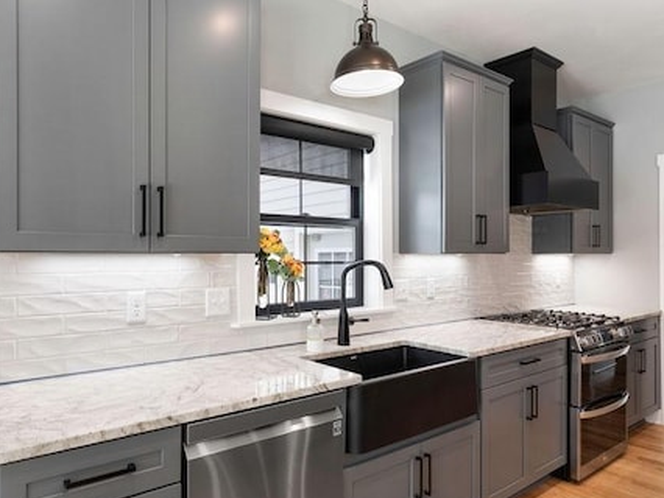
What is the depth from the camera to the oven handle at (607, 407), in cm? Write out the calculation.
Edges: (578, 417), (629, 398)
Actual span across the line of sight ~ 36.2 cm
Apparent span = sqrt((629 - 578)**2 + (417 - 398)**2) = 54 px
Focal length ~ 480 px
Depth = focal length * actual span / apparent span = 480 * 36.2 / 54 = 321.8 cm
